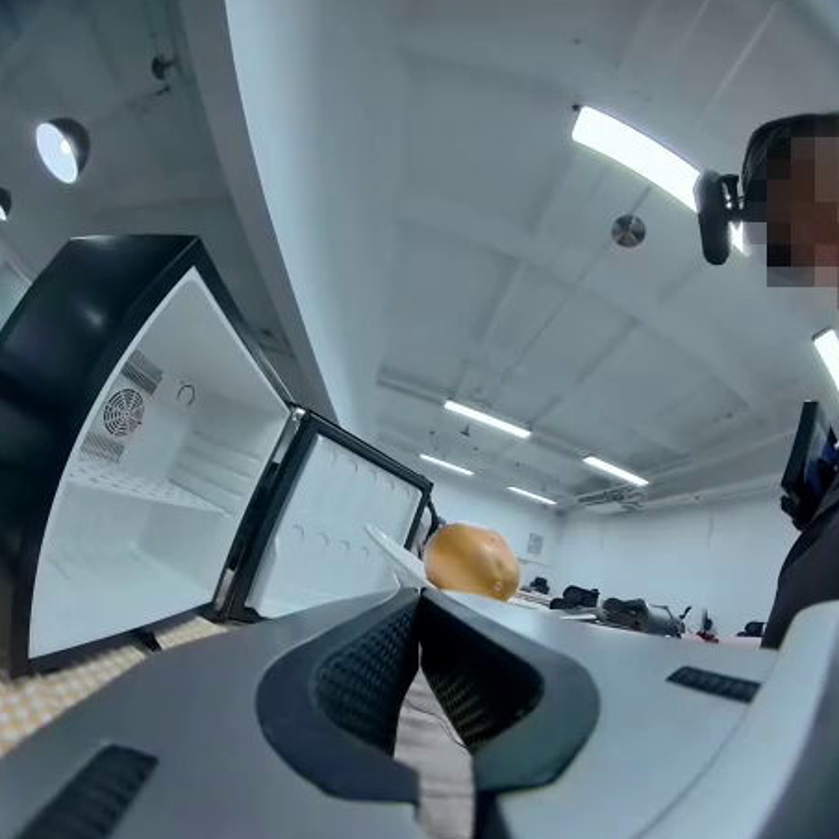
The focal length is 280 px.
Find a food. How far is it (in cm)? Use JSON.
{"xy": [475, 560], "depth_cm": 19.5}
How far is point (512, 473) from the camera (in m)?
5.46
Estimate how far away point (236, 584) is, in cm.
46.9
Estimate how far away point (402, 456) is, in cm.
578.0
